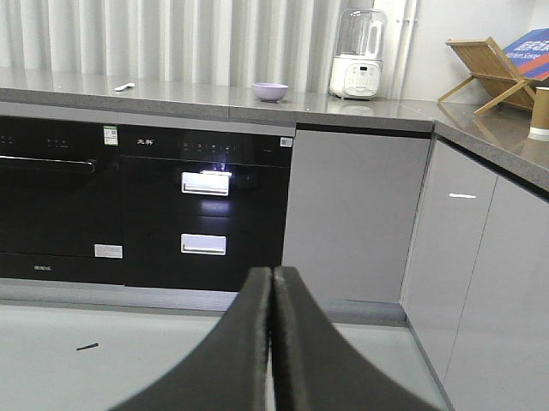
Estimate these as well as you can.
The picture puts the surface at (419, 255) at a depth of 1.50m.
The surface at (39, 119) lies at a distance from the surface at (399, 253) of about 1.35m.
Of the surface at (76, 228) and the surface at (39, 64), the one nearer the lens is the surface at (76, 228).
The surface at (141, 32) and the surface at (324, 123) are 1.04m apart.
